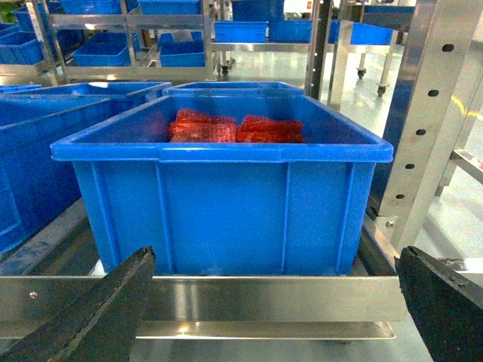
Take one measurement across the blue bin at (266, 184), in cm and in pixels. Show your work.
Actual size: about 31.0 cm
Opposite edges: (79, 184), (370, 184)
Size in pixels = 370 - 79 = 291 px
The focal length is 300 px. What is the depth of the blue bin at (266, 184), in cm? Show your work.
Distance from the camera = focal length * actual size / size in pixels = 300 * 31.0 / 291 = 32.0 cm
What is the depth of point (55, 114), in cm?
50.9
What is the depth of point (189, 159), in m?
0.29
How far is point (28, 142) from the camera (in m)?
0.44
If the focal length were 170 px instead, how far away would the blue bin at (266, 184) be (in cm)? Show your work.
Distance from the camera = focal length * actual size / size in pixels = 170 * 31.0 / 291 = 18.1 cm
